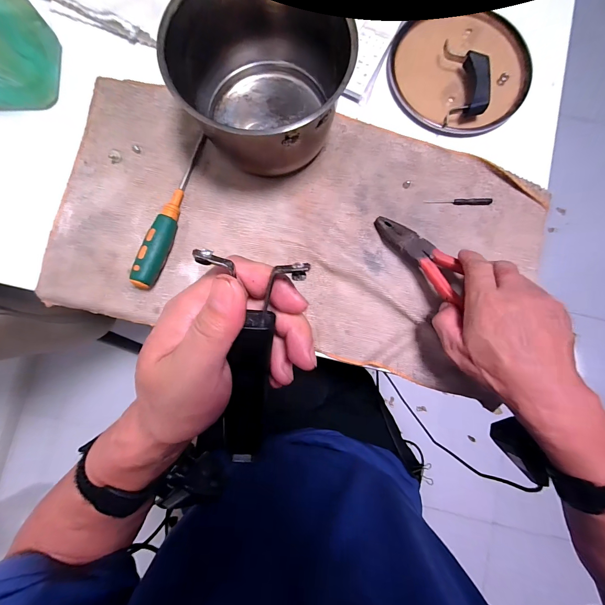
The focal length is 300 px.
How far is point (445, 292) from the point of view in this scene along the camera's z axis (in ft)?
1.04

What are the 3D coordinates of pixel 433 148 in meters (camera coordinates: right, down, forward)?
(0.166, -0.196, 0.381)

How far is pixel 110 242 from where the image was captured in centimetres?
35.7

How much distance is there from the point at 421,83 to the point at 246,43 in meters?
0.22

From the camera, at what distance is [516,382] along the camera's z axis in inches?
9.80

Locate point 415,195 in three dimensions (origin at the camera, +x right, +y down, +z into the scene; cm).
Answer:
(14.0, -13.2, 37.2)

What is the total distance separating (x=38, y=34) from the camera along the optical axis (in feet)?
1.18

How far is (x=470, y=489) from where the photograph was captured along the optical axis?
107.6 cm

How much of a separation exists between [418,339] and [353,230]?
0.499 feet

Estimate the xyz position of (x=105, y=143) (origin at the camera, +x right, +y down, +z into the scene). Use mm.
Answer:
(-244, -197, 375)

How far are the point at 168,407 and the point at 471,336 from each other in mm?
251

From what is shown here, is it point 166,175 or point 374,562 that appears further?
point 166,175

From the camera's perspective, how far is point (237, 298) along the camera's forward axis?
15.0cm

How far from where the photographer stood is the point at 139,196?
368 millimetres

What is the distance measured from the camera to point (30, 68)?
0.35 m

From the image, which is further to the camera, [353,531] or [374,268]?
[374,268]

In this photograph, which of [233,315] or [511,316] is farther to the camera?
[511,316]

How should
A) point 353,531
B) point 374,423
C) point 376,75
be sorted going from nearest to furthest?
point 353,531
point 376,75
point 374,423

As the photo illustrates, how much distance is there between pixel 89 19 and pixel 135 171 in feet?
0.73

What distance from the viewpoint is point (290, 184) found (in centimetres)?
37.4

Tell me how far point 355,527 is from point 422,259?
10.83 inches

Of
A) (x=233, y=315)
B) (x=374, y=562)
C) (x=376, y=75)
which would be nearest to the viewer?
(x=233, y=315)

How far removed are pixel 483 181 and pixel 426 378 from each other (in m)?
0.25
